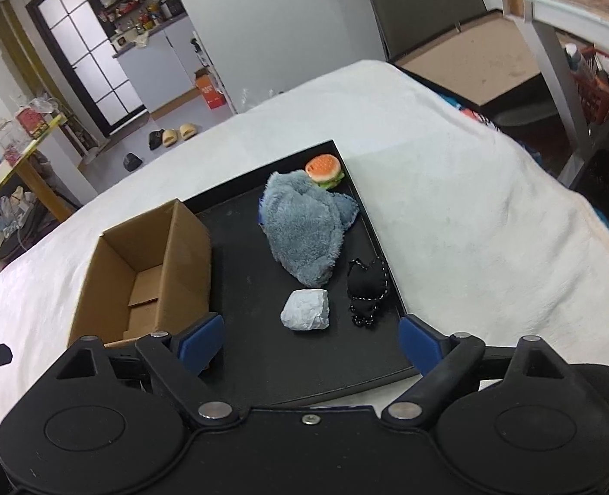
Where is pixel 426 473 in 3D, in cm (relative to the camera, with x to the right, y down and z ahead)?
(1.9, 3.6, 4.0)

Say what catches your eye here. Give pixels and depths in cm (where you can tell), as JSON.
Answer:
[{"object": "white wad", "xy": [306, 311], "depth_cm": 30.9}, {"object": "grey-blue plush", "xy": [306, 227], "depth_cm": 33.8}, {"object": "small burger toy", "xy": [324, 171], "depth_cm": 42.2}, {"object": "black pouch", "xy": [367, 287], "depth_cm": 30.8}, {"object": "black tray", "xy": [241, 236], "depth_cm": 44.4}, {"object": "desk", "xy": [562, 6]}]

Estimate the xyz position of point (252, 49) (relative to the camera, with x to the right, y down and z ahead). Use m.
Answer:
(-0.268, -0.996, 1.393)

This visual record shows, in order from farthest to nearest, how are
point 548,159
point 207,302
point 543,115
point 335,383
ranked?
point 548,159
point 543,115
point 207,302
point 335,383

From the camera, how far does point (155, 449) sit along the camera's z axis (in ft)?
0.142

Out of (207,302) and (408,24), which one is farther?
(408,24)

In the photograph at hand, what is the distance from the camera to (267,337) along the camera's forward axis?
336 mm

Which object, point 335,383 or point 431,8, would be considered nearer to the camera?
point 335,383

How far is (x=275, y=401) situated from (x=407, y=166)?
33.8 centimetres

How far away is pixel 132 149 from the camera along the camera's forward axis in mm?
2244

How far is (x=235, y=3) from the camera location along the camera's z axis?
1213 millimetres

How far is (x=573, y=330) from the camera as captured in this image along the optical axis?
0.214m

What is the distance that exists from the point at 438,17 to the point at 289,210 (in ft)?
2.589

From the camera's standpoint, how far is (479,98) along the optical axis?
1.602ft

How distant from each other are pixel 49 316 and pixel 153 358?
695 mm

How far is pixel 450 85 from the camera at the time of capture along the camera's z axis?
54.3 centimetres

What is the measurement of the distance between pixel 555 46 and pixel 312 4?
141.6 centimetres

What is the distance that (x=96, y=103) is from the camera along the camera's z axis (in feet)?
8.408
